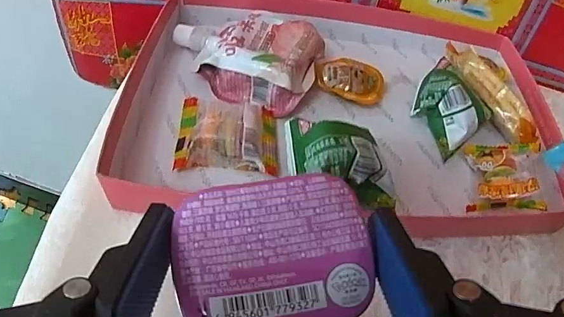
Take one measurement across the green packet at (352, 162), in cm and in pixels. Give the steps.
Real span ≈ 6.0 cm
Edges: (285, 133), (391, 179)
Apparent span = sqrt((391 - 285)^2 + (179 - 133)^2) = 116 px
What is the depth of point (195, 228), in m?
0.105
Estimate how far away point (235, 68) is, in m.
0.227
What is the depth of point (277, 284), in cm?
9.7
